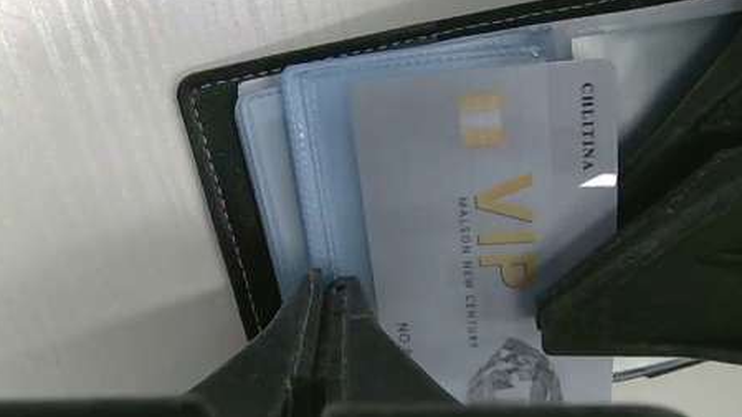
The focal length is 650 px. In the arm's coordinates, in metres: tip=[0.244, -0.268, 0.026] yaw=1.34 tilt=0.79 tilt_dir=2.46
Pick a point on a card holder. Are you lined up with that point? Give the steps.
Card holder: at (207, 93)
Spot straight below the gripper: (317, 276)
Gap right in the image: about -0.025 m
Gap up in the image: about 0.044 m
Image right, in the arm's axes = (cos(yaw), sin(yaw)) = (cos(1.34), sin(1.34)) = (0.229, 0.973)
Image up, in the arm's axes = (-sin(yaw), cos(yaw)) = (-0.973, 0.229)
Move = gap right * image right + gap up * image up = -0.025 * (0.229, 0.973) + 0.044 * (-0.973, 0.229) = (-0.049, -0.014) m
Goal = tip + move = (0.244, -0.268) + (-0.049, -0.014) = (0.195, -0.282) m
Length of the move = sqrt((-0.049)^2 + (-0.014)^2) = 0.051 m
Lined up (within 0.02 m)? 0.051 >= 0.02, so no
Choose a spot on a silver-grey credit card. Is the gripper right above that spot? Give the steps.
Silver-grey credit card: at (489, 164)
Spot straight below the gripper: (317, 276)
Gap right in the image: about 0.024 m
Gap up in the image: about 0.030 m
Image right, in the arm's axes = (cos(yaw), sin(yaw)) = (cos(1.34), sin(1.34)) = (0.229, 0.973)
Image up, in the arm's axes = (-sin(yaw), cos(yaw)) = (-0.973, 0.229)
Move = gap right * image right + gap up * image up = 0.024 * (0.229, 0.973) + 0.030 * (-0.973, 0.229) = (-0.024, 0.030) m
Goal = tip + move = (0.244, -0.268) + (-0.024, 0.030) = (0.220, -0.238) m
Length of the move = sqrt((-0.024)^2 + 0.030^2) = 0.038 m
Lined up (within 0.02 m)? 0.038 >= 0.02, so no
